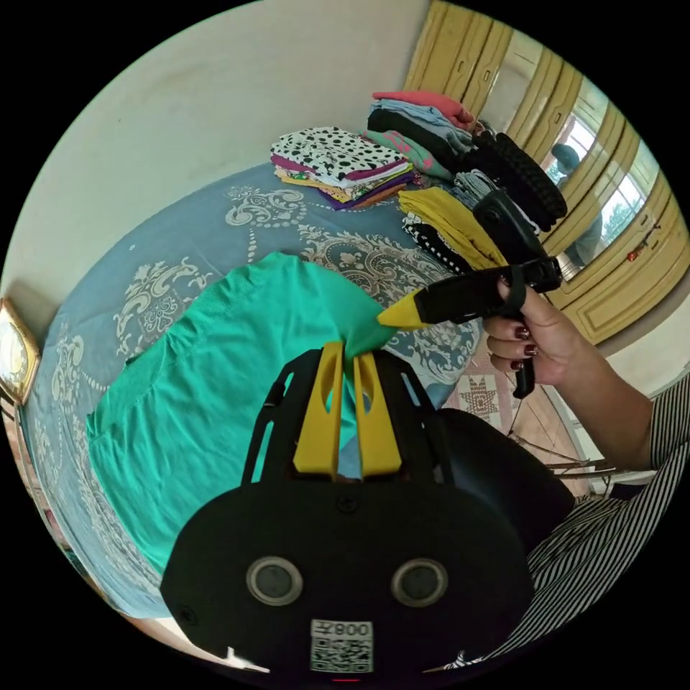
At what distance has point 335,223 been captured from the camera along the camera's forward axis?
691 millimetres

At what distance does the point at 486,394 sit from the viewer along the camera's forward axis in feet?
4.80

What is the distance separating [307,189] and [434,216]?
1.959 feet

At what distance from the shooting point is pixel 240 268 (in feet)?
1.66

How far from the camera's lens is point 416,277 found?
0.66 m

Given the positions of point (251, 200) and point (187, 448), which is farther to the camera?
point (251, 200)

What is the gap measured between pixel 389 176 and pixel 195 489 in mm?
1277

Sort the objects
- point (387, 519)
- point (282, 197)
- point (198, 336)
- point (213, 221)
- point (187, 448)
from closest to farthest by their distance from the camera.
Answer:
point (387, 519) < point (187, 448) < point (198, 336) < point (213, 221) < point (282, 197)

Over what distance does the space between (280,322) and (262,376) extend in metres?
0.14

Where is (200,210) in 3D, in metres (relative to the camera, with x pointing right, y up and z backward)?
(-0.656, 0.631, -0.621)

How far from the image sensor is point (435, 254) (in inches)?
27.61

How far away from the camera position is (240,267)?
50.8 centimetres

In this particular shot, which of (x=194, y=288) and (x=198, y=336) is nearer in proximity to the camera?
(x=198, y=336)

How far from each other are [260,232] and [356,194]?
398mm

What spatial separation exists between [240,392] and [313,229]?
23.71 inches

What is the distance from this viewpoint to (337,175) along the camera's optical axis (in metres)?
0.58

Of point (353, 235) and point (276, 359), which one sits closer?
point (276, 359)

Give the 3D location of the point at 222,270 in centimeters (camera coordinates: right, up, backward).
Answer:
(-39.7, 25.7, -53.8)

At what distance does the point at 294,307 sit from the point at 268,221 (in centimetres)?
45.5

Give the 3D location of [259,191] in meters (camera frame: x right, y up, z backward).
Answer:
(-0.417, 0.751, -0.716)

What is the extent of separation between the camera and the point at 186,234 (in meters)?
0.56

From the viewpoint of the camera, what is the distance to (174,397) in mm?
362

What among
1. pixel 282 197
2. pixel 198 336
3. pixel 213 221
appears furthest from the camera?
pixel 282 197
